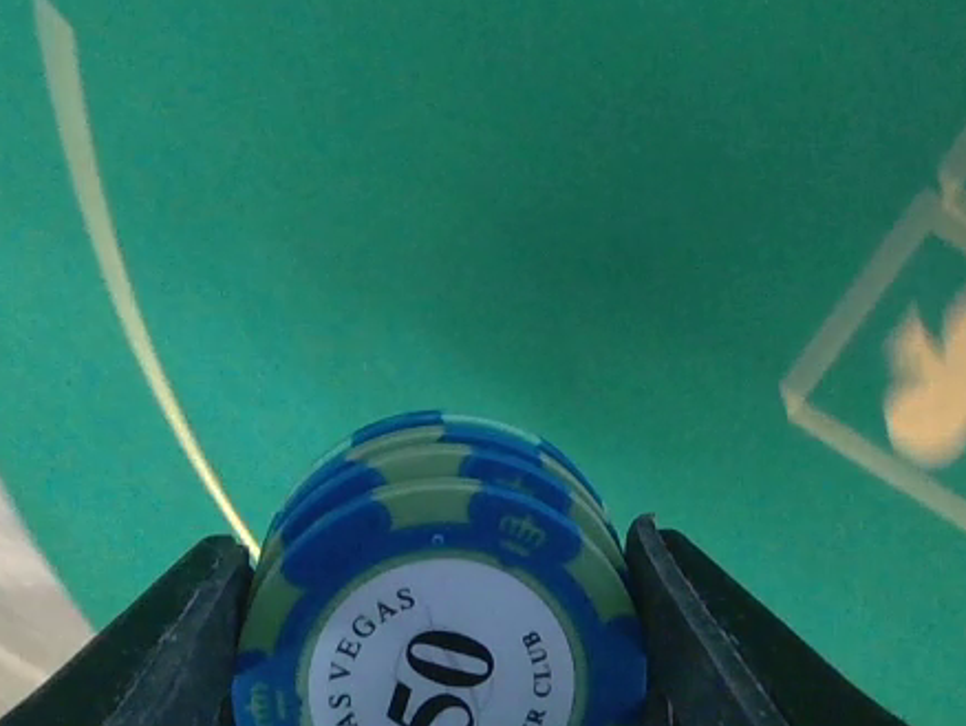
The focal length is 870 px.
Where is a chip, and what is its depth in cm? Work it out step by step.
Location: (442, 647)
Edges: (239, 645), (642, 645)
Size in pixels = 642 - 239 = 403 px
True size ~ 3.8 cm
Depth = focal length * true size / size in pixels = 870 * 3.8 / 403 = 8.2 cm
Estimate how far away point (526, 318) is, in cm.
15.2
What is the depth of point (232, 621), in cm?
8.7
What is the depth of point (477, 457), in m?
0.085
